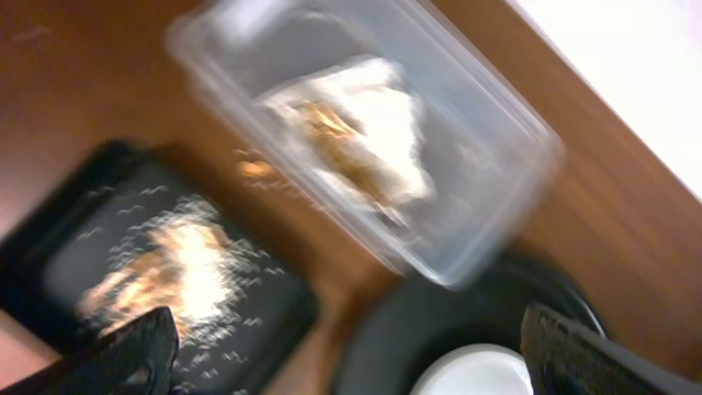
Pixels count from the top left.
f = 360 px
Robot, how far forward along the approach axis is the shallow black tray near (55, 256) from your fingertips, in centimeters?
The shallow black tray near (55, 256): 21.6 cm.
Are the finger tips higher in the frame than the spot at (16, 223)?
No.
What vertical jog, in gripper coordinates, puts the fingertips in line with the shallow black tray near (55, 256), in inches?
Move 5.2 in down.
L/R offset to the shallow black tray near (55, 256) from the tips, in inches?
Should be 11.6 in left.
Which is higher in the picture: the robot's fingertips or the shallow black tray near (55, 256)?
In the picture, the shallow black tray near (55, 256) appears higher than the robot's fingertips.
